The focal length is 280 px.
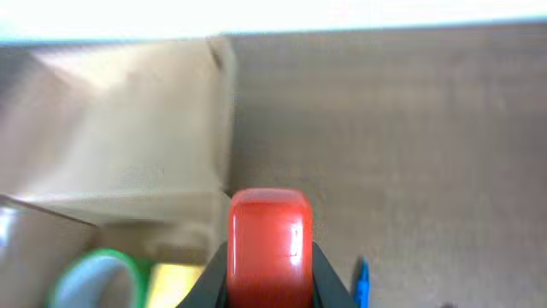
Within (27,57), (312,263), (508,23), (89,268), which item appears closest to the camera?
(312,263)

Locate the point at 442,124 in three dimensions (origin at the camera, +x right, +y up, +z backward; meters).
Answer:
(0.199, 0.033, -0.319)

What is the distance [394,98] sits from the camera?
13.55 inches

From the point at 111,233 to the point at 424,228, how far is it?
0.34 m

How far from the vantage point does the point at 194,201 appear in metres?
0.24

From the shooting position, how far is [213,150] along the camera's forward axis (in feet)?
0.78

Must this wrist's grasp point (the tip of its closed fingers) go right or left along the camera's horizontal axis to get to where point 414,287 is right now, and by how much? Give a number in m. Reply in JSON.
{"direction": "right", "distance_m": 0.132}

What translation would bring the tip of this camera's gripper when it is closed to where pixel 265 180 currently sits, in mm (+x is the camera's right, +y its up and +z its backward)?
(-6, 4, -229)

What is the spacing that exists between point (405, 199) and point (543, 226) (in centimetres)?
12.0

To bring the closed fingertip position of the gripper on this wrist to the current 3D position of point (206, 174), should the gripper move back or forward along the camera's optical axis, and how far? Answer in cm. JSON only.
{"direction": "forward", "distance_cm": 13.2}

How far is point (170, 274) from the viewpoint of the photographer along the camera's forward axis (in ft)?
0.85

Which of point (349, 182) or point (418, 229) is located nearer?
point (418, 229)

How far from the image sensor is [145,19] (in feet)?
1.48

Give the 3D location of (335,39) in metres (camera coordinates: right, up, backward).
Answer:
(0.094, 0.166, -0.404)

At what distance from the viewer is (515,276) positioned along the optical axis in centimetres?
24.4

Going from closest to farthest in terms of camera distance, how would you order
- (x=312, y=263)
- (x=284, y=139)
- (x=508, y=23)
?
1. (x=312, y=263)
2. (x=284, y=139)
3. (x=508, y=23)

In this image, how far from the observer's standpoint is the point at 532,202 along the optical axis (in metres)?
0.27

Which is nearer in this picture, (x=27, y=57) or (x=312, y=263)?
(x=312, y=263)

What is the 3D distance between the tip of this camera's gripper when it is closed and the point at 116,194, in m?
0.19

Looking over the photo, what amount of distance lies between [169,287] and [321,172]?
0.19 metres

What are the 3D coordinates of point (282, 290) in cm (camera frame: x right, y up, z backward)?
(0.3, -3.4, -6.9)

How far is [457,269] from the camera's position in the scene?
9.97 inches

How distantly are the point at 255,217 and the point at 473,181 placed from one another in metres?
0.30

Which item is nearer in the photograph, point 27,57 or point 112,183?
point 112,183

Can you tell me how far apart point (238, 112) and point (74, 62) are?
18.7cm

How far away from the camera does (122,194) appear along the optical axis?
0.759 feet

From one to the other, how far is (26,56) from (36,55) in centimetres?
1.9
